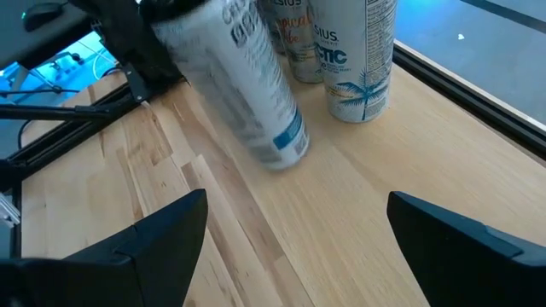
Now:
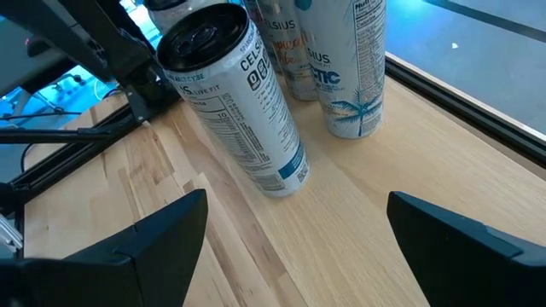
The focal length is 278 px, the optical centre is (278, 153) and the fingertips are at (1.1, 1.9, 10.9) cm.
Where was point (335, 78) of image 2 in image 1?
[342, 58]
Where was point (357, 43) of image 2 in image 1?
[367, 19]
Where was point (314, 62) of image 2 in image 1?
[320, 40]
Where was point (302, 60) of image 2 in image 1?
[307, 40]
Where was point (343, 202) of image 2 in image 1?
[343, 185]
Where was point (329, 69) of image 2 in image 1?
[336, 47]
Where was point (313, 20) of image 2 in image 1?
out of view
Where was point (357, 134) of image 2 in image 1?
[360, 118]
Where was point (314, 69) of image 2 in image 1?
[320, 48]
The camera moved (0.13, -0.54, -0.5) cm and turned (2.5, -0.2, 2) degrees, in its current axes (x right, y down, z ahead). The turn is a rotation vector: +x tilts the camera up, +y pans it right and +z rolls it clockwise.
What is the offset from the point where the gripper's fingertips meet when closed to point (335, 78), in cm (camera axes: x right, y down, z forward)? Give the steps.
In image 1: (342, 58)
Lens distortion: small
Without the rotation = (342, 58) rotated by (-2.5, 0.2, -2) degrees = (339, 69)
Shift in y = 69 − 78 = -9 px, too small to triangulate
Depth ≈ 20.4 cm
Right of the camera = (x − centre x) × depth / focal length = (335 − 278) × 20.4 / 278 = 4.2 cm
Down from the camera = (y − centre y) × depth / focal length = (78 − 153) × 20.4 / 278 = -5.5 cm
Offset = (right, down, depth) − fingertips = (4.2, -5.5, 20.4) − (1.1, 1.9, 10.9) = (3.1, -7.4, 9.5) cm
Between the fingers? no
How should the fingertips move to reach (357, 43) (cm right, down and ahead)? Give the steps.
In image 1: (367, 19)
Lens distortion: small
Without the rotation = (367, 19) rotated by (-2.5, 0.2, -2) degrees = (362, 31)
Shift in y = 31 − 43 = -12 px
Pixels from centre = 31 − 153 = -122 px
Depth = (focal length × move down − pixels from centre × move ahead) / shift = (278 × (-0.54) − (-122) × (-0.5)) / (-12) = (-150.12 − 61) / (-12) = -211.12 / (-12) = 17.6 cm
Right of the camera = (x − centre x) × depth / focal length = (357 − 278) × 17.6 / 278 = 5.0 cm
Down from the camera = (y − centre y) × depth / focal length = (43 − 153) × 17.6 / 278 = -7.0 cm
Offset = (right, down, depth) − fingertips = (5.0, -7.0, 17.6) − (1.1, 1.9, 10.9) = (3.9, -8.9, 6.7) cm
Between the fingers? no
